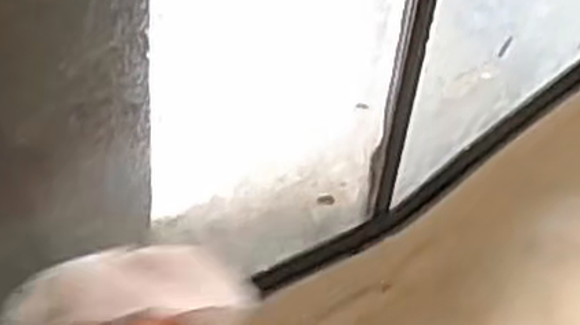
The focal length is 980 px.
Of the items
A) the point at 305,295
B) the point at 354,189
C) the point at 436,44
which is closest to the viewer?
the point at 354,189

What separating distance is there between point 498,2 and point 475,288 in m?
0.295

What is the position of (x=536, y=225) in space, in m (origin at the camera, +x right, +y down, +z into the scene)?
(0.195, 0.050, 0.797)

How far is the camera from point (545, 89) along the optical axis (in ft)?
2.325

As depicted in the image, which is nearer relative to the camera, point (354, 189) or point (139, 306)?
point (139, 306)

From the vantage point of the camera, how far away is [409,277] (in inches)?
30.54

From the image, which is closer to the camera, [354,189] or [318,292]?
[354,189]

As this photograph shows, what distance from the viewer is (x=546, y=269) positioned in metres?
0.789

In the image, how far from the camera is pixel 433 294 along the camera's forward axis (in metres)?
0.771

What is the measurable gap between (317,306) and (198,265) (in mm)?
273

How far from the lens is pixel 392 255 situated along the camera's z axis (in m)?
0.780

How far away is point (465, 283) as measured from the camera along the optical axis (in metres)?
0.772

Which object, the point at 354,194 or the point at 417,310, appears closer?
the point at 354,194

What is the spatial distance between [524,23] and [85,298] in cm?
57.9

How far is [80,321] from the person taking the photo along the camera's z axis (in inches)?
18.84

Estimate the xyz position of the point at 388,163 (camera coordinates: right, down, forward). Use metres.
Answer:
(0.060, 0.001, 0.608)

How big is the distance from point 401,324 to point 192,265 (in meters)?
0.302

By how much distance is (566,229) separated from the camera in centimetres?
80.7

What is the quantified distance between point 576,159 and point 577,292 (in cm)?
11.2

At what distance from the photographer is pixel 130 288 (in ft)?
1.586

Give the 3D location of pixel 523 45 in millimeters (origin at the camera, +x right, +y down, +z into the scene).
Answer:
(211, -106, 910)

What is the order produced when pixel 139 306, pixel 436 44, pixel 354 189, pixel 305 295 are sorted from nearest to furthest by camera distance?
1. pixel 139 306
2. pixel 354 189
3. pixel 305 295
4. pixel 436 44

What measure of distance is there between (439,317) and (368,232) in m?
0.131
